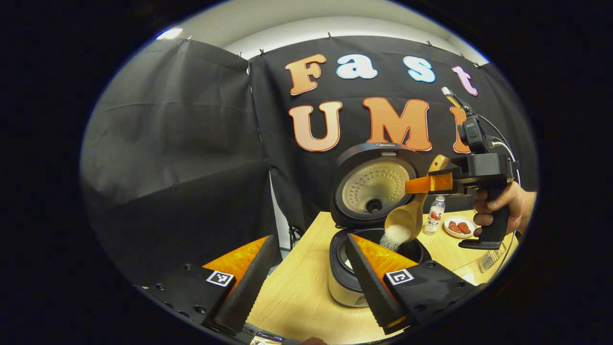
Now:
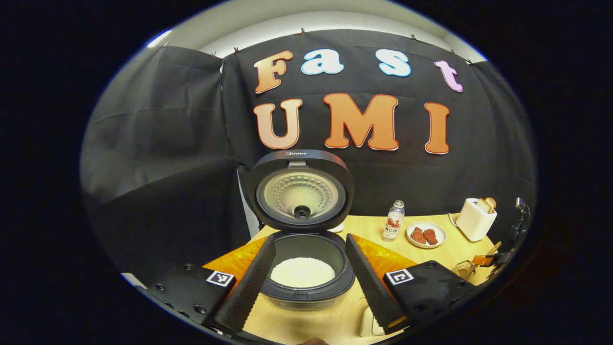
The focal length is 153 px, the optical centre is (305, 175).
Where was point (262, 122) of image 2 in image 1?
[298, 124]
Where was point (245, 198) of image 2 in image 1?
[277, 202]
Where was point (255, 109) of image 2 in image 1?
[291, 111]
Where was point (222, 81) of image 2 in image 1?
[252, 82]
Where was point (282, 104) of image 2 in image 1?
[321, 106]
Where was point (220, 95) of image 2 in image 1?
[251, 96]
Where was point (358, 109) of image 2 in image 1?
[396, 112]
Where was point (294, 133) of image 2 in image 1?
[335, 135]
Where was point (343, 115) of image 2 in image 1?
[382, 118]
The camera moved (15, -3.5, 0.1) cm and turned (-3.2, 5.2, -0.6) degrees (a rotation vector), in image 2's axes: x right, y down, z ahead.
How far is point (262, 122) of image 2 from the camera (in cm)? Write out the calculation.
In image 1: (298, 124)
Lens distortion: too large to triangulate
Depth by eye ~ 85.9 cm
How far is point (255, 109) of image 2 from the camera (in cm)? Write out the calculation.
In image 1: (291, 111)
Lens distortion: too large to triangulate
Depth by eye ~ 84.1 cm
